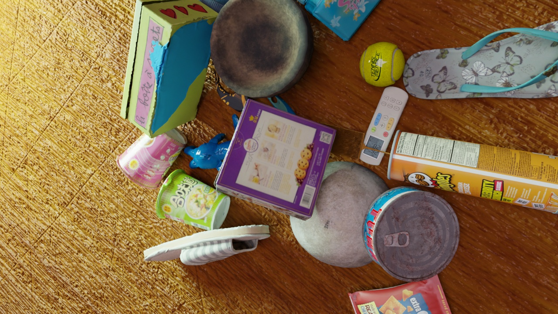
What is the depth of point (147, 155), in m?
0.716
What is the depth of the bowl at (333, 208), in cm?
63.6
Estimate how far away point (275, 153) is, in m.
0.582
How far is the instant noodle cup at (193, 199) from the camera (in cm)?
73.6
